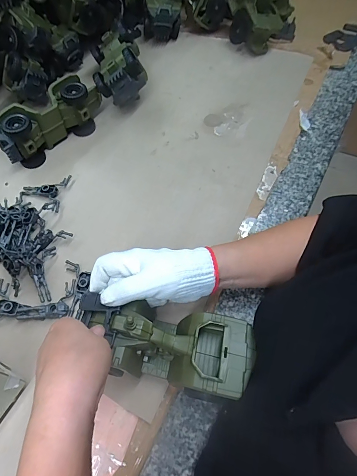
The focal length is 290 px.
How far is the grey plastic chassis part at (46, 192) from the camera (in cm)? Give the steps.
Opposite edges: (19, 193), (71, 180)
Physical span ≈ 8.7 cm
Span in the image = √((71 - 19)² + (193 - 180)²) = 54 px
Depth = focal length · physical span / span in the image = 290 · 8.7 / 54 = 46.7 cm
